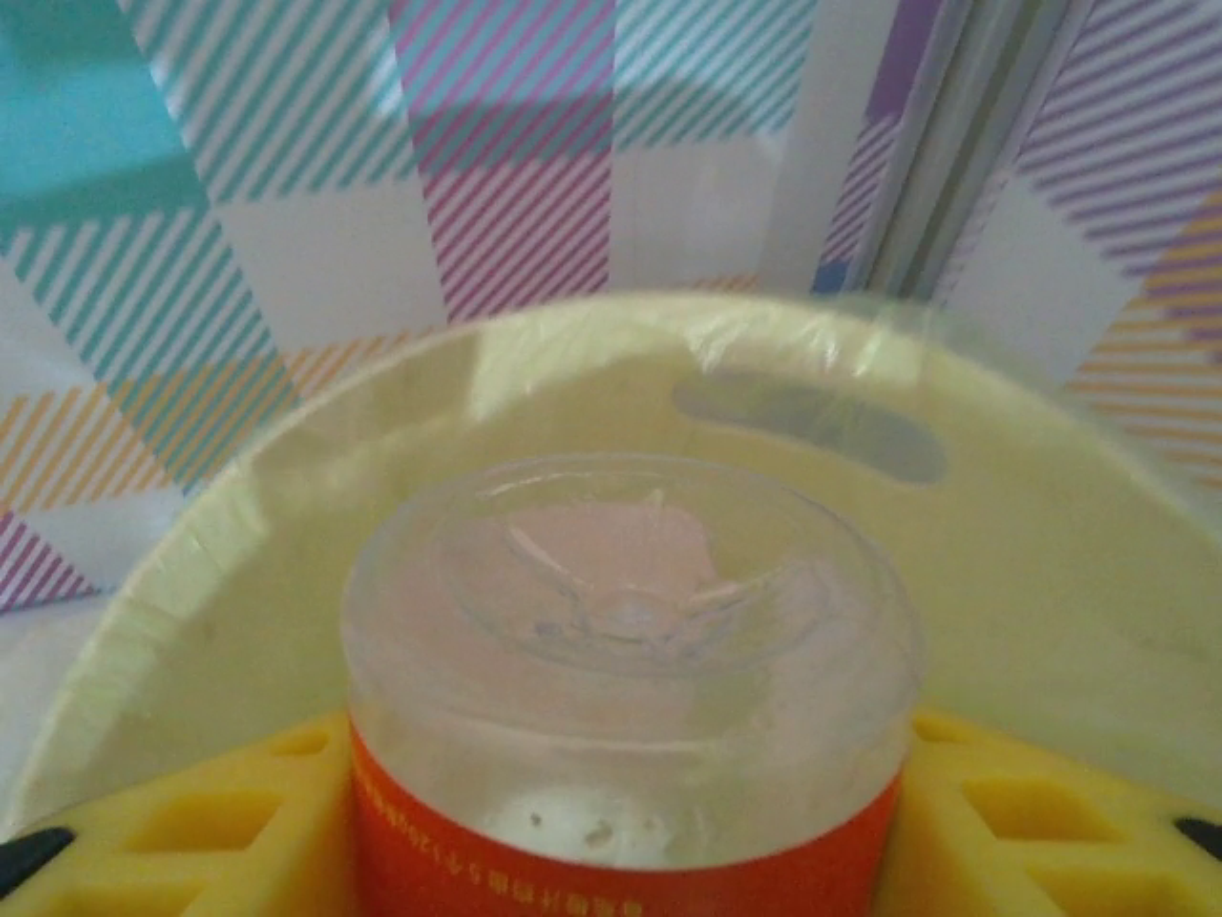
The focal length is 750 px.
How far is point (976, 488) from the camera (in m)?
0.210
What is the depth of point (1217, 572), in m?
0.165
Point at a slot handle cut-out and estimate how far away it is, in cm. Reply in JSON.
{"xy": [814, 425], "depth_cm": 22.8}
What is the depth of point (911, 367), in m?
0.210
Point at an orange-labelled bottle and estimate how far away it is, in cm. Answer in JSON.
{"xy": [631, 803], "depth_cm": 5.8}
